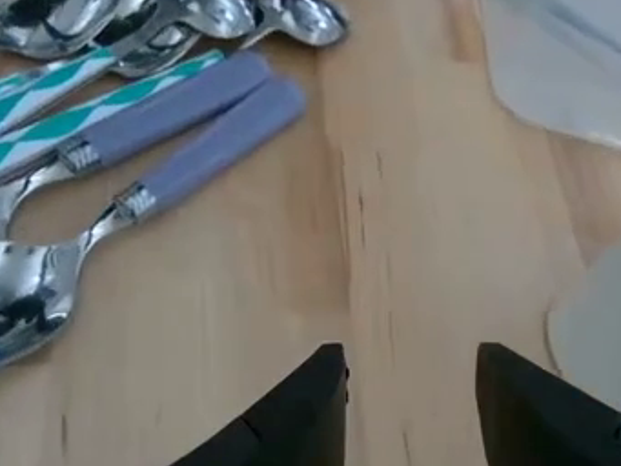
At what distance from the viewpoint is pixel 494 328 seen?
0.219 m

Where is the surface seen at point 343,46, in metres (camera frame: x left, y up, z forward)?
(-0.016, 0.086, 0.278)

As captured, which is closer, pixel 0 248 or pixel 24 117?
pixel 0 248

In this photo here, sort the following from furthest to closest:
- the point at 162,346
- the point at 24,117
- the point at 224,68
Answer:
the point at 224,68 → the point at 24,117 → the point at 162,346

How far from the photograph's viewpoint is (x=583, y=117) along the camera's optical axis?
29.8cm

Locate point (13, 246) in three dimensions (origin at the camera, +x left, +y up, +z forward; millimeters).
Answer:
(83, -4, 174)

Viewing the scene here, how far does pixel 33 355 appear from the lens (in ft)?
0.567

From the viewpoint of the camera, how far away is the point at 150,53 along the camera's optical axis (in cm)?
23.2

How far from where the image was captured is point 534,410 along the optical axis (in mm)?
76

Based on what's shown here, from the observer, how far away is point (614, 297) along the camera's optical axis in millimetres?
184

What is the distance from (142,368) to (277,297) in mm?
49

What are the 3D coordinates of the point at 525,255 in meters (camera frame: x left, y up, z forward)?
(-0.091, -0.010, 0.241)

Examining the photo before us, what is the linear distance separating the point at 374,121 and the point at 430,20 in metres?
0.086

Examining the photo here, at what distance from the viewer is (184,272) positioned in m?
0.199

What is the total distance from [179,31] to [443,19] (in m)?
0.144

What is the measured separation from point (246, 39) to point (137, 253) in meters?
0.110

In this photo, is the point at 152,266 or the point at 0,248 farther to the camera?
the point at 152,266

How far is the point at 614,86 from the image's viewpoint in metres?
0.320

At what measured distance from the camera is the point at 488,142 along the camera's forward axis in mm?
271

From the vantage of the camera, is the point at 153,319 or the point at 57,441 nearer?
the point at 57,441

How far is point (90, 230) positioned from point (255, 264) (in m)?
0.054

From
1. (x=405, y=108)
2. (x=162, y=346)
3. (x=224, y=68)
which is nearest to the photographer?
(x=162, y=346)

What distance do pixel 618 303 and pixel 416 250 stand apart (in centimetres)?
7.6
